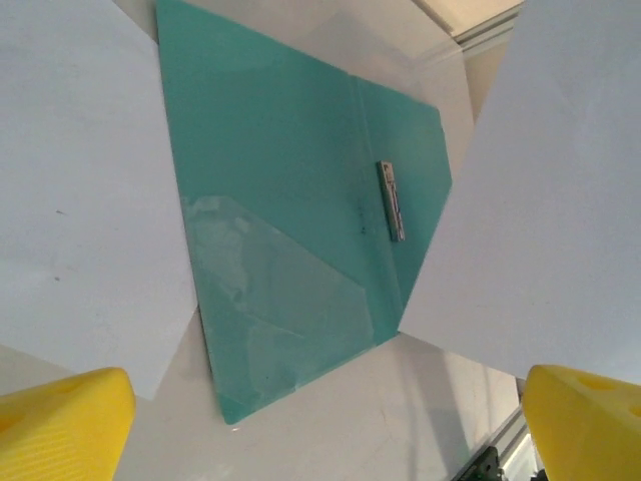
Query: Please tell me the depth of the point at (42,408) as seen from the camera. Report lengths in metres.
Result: ~0.071 metres.
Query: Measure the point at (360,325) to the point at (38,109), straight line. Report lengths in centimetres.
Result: ~31.1 centimetres.
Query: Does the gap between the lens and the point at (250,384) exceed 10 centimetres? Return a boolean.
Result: True
